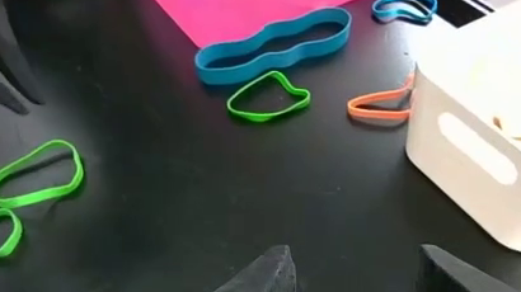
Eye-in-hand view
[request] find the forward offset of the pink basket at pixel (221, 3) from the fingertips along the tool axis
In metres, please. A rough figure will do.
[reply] 0.28 m.
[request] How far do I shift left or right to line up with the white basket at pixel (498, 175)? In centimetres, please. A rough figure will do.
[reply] 9 cm right.
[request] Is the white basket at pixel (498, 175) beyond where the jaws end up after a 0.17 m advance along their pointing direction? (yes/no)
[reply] No.
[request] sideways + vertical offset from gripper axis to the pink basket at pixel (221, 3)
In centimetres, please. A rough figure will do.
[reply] 9 cm left and 9 cm up.
